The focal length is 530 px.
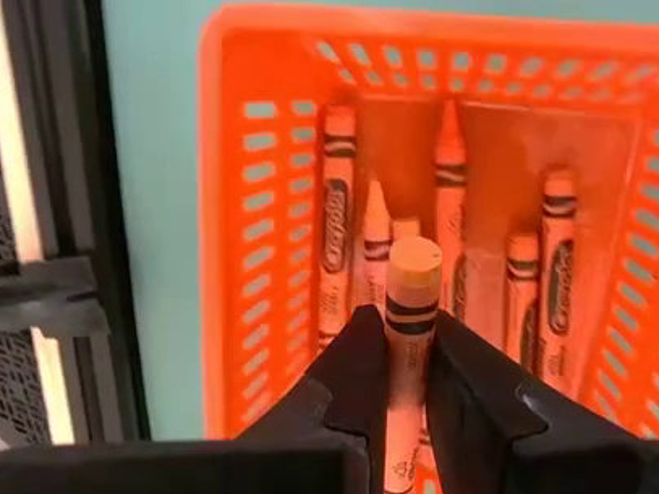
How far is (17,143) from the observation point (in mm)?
161

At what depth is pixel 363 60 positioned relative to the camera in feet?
0.37

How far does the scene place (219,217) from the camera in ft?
0.35

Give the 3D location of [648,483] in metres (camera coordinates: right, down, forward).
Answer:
(0.022, 0.016, 0.035)

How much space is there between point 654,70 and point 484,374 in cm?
7.1

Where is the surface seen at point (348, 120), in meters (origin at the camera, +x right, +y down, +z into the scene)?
(0.005, -0.035, 0.144)

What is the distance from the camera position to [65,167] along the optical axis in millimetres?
162

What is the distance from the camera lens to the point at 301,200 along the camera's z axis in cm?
14.6

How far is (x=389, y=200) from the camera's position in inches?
6.03

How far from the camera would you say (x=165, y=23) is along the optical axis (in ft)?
0.50

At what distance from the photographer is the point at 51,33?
0.15 metres

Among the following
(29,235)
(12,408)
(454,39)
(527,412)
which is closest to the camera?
(527,412)

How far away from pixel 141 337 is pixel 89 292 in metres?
0.03

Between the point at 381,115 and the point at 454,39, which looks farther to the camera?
the point at 381,115

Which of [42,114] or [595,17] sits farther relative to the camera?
[42,114]

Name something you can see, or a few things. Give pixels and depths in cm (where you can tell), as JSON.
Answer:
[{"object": "orange crayon", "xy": [408, 295]}, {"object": "orange basket", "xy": [240, 191], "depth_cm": 11.3}]

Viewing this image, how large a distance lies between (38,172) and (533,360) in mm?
159

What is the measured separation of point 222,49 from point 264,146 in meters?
0.03
